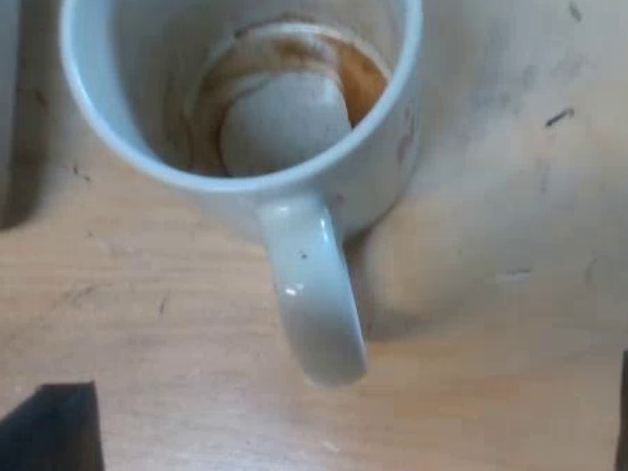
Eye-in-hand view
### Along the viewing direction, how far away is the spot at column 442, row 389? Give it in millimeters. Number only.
265

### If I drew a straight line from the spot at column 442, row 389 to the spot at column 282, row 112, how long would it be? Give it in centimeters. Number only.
10.4

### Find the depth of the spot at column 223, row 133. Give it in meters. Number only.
0.285

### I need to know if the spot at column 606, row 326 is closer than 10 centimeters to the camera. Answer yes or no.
No.

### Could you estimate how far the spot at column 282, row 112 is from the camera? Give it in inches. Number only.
11.3

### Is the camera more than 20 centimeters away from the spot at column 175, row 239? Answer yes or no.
Yes.

